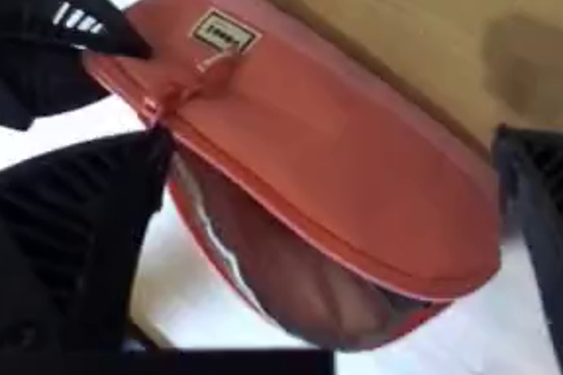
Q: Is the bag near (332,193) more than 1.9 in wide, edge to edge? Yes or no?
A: yes
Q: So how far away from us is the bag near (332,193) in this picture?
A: I'd estimate 12.2 in.
